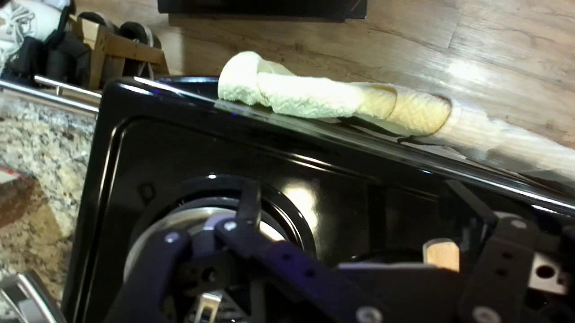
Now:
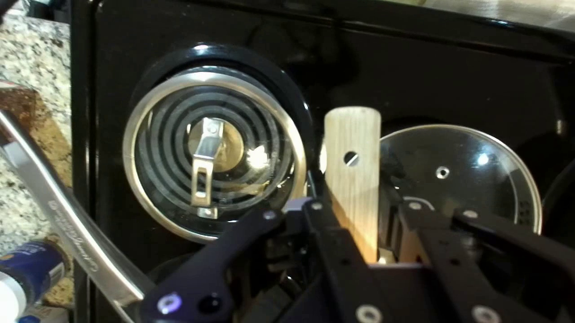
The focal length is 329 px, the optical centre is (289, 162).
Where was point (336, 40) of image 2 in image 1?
[346, 186]
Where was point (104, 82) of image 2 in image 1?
[116, 196]
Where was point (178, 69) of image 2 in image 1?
[194, 195]
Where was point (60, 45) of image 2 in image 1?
[70, 139]
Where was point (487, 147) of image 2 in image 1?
hidden
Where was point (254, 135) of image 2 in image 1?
hidden
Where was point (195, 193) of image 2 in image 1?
out of view
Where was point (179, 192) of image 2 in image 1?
hidden
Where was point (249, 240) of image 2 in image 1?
on the gripper
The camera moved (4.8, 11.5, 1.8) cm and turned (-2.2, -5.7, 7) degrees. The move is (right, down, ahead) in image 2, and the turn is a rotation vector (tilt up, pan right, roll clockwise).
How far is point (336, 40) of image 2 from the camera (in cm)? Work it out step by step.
Match in image 1: (346, 186)
Lens distortion: small
Without the rotation = (346, 186) rotated by (2.2, 5.7, -7) degrees = (382, 164)
Parallax in y = 164 - 40 = 124 px
Pixels from centre = 164 - 162 = 2 px
Depth = (focal length * move down - pixels from centre * move ahead) / parallax = (329 * 11.5 - 2 * 1.8) / 124 = (3783.5 - 3.6) / 124 = 3779.9 / 124 = 30.5 cm
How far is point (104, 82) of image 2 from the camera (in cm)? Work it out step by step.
Match in image 1: (116, 196)
Lens distortion: small
Without the rotation = (116, 196) rotated by (2.2, 5.7, -7) degrees = (161, 200)
Parallax in y = 200 - 82 = 118 px
Pixels from centre = 200 - 162 = 38 px
Depth = (focal length * move down - pixels from centre * move ahead) / parallax = (329 * 11.5 - 38 * 1.8) / 118 = (3783.5 - 68.4) / 118 = 3715.1 / 118 = 31.5 cm
